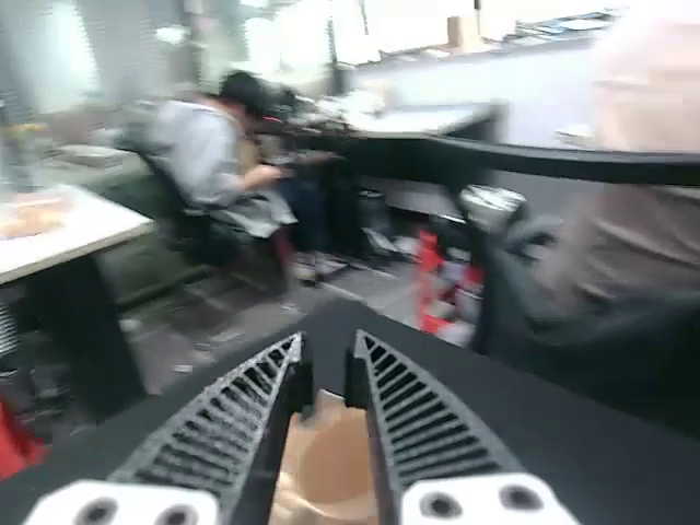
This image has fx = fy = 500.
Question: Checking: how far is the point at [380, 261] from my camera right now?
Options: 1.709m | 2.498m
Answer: 2.498m

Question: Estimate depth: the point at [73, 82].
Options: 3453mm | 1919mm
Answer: 1919mm

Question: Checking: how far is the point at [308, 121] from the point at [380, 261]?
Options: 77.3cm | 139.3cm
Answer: 77.3cm

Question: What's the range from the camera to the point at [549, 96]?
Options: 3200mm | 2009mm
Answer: 2009mm

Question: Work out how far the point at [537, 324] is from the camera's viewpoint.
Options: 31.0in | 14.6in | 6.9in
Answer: 31.0in

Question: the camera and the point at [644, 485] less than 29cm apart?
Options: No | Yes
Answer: No

